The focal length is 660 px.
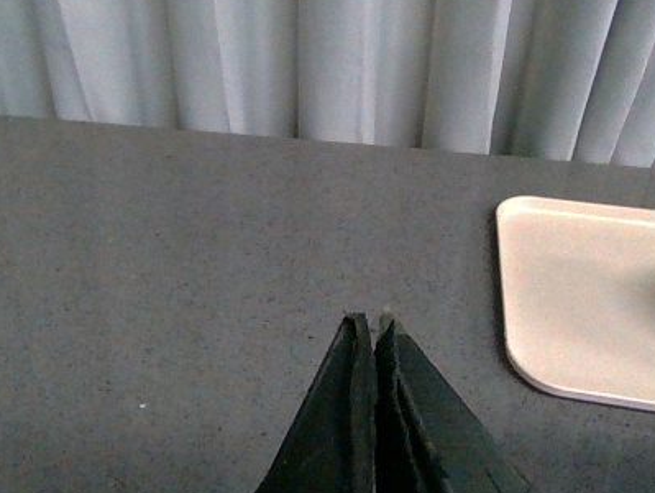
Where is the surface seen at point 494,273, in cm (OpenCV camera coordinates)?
(13.0, 2.0, 51.5)

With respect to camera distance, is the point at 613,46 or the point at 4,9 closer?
the point at 613,46

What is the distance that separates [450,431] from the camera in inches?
2.97

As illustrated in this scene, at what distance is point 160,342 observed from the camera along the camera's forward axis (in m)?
0.44

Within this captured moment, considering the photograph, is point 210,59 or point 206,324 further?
point 210,59

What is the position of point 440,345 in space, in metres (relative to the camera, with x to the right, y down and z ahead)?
(0.075, 0.066, 0.447)

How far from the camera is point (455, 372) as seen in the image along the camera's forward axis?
1.402ft

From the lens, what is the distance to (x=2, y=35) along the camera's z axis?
0.67 metres

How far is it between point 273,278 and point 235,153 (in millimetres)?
215

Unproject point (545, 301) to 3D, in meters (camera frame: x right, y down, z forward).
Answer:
(0.159, 0.039, 0.487)

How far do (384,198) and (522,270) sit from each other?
14.6 cm

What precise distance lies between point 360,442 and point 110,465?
32.6 centimetres

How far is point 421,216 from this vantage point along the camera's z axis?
1.899 ft

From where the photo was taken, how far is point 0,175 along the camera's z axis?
61.4cm

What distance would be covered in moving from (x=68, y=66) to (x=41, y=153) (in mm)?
94

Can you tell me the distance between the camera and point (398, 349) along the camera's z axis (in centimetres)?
9.0

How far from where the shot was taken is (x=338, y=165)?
656 millimetres

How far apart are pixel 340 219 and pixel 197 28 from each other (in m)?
0.24

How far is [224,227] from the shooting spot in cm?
55.3

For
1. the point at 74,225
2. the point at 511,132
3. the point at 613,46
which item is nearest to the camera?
the point at 74,225

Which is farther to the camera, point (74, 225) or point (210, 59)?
point (210, 59)

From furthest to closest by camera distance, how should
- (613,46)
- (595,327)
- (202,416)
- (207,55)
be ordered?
1. (207,55)
2. (613,46)
3. (595,327)
4. (202,416)

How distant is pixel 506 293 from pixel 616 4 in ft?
0.92
